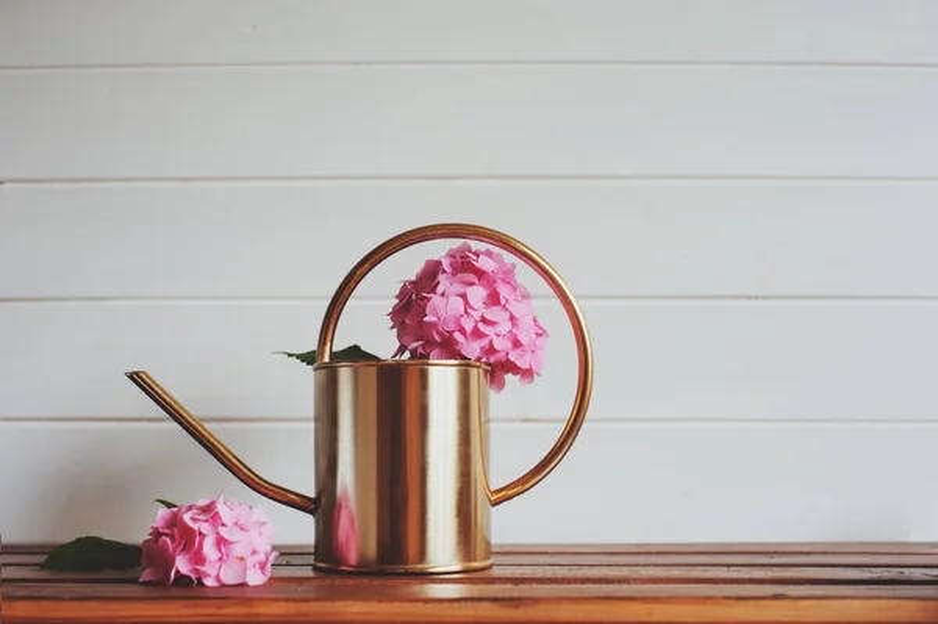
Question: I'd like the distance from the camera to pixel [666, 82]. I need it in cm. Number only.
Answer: 144.7

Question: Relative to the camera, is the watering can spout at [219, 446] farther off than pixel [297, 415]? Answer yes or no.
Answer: no

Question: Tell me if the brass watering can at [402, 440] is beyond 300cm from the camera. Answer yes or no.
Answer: no

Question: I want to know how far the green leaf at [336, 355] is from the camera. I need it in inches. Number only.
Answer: 49.2

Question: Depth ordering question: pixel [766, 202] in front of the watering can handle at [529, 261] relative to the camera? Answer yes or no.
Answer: no

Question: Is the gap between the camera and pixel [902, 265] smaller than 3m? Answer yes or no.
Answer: yes

